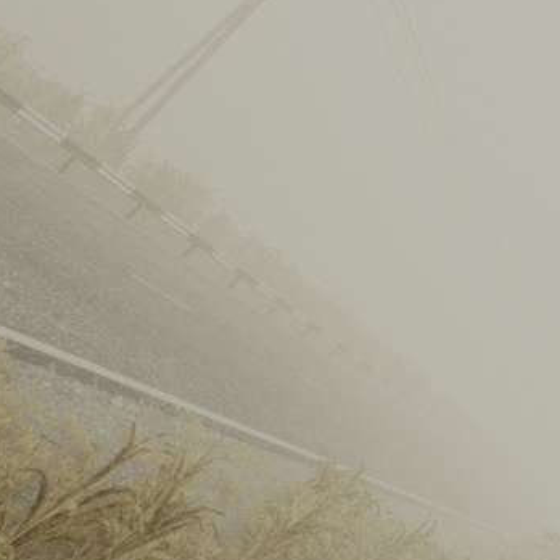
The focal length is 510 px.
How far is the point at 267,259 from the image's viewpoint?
19.0 meters

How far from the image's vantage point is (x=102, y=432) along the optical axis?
280 inches

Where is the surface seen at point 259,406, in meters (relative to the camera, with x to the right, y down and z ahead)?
(-0.38, 2.79, 11.22)

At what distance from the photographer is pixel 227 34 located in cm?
1955

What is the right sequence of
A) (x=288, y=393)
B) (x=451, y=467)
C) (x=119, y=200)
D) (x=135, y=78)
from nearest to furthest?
1. (x=288, y=393)
2. (x=119, y=200)
3. (x=451, y=467)
4. (x=135, y=78)

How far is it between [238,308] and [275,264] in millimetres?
3226

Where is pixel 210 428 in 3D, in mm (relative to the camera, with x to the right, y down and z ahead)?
(-1174, 2661, 9194)

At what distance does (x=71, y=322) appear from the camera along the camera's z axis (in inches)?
329

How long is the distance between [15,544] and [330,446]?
29.9 feet

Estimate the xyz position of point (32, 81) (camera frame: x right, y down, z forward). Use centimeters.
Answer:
(-585, -475, 1438)

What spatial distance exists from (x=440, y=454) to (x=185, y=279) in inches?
616

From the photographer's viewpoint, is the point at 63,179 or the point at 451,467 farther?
the point at 451,467

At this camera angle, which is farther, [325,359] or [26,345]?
[325,359]

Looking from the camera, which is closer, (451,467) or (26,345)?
(26,345)

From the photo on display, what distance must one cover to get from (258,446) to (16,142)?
9.24 meters

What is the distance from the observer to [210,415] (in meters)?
9.32

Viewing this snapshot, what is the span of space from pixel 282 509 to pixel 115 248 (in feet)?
25.6

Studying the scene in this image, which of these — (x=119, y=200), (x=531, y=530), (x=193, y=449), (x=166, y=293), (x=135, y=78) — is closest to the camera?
(x=193, y=449)

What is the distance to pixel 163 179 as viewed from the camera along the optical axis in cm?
1695

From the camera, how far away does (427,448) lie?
71.4 ft

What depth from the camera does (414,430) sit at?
74.8 feet

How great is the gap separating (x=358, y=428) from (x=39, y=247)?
33.6ft
